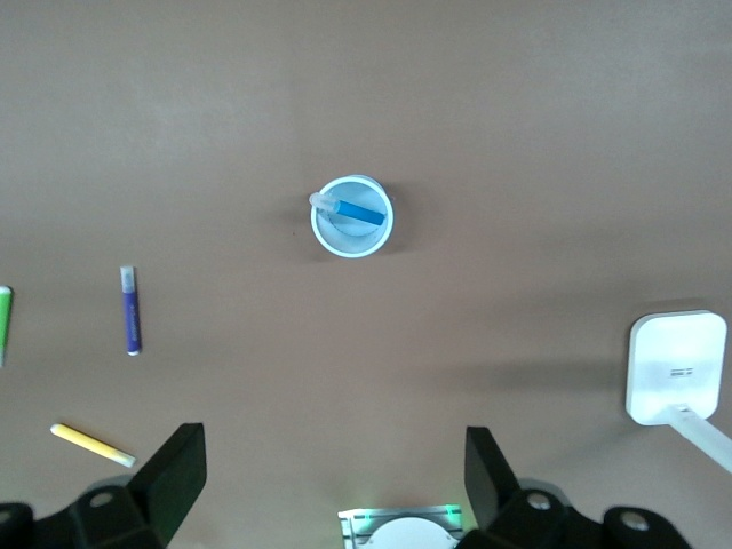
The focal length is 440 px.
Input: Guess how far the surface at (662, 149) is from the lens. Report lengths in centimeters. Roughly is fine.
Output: 55 cm
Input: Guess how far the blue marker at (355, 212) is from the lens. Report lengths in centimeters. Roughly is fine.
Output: 52 cm
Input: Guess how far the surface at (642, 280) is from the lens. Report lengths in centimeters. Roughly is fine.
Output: 59 cm
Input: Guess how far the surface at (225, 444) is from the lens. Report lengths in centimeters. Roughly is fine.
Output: 69 cm
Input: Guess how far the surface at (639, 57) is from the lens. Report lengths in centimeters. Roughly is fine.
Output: 52 cm
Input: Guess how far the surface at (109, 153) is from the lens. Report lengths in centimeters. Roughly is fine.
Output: 57 cm
